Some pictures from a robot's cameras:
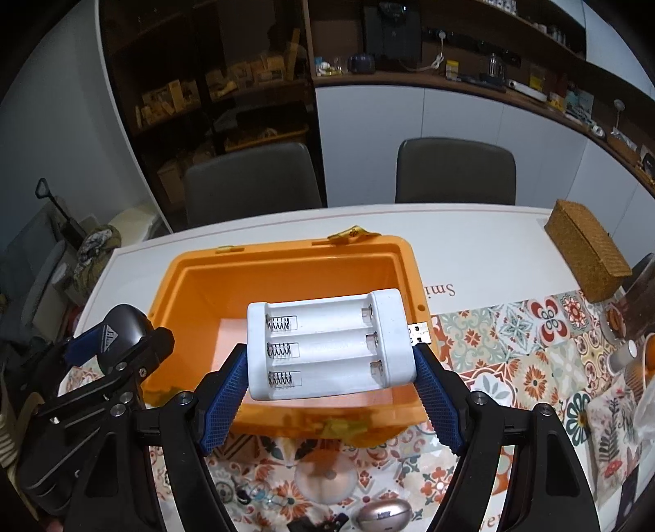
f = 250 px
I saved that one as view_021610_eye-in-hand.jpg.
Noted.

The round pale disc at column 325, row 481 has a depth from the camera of 0.213 meters.
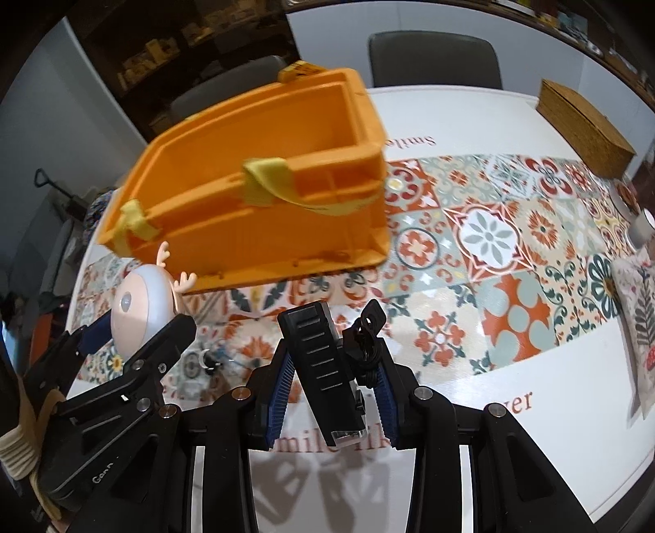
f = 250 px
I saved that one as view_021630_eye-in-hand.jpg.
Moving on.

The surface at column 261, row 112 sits 0.251 meters from the camera.
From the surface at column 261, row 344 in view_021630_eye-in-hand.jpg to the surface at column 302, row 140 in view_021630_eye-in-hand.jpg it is 0.260 meters.
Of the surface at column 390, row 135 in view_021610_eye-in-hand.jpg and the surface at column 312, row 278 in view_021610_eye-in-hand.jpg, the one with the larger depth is the surface at column 390, row 135 in view_021610_eye-in-hand.jpg.
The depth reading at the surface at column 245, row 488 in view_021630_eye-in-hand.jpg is 0.041 meters.
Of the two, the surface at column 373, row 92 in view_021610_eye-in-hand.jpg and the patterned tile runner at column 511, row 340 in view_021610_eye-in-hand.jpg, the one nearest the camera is the patterned tile runner at column 511, row 340 in view_021610_eye-in-hand.jpg.
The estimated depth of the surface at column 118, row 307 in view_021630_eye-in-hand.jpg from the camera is 0.117 meters.
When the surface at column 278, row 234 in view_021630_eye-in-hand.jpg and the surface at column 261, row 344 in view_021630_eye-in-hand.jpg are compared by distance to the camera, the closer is the surface at column 278, row 234 in view_021630_eye-in-hand.jpg.
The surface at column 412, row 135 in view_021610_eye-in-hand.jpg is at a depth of 0.821 meters.
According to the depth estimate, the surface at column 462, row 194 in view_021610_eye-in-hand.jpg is 0.568 meters from the camera.
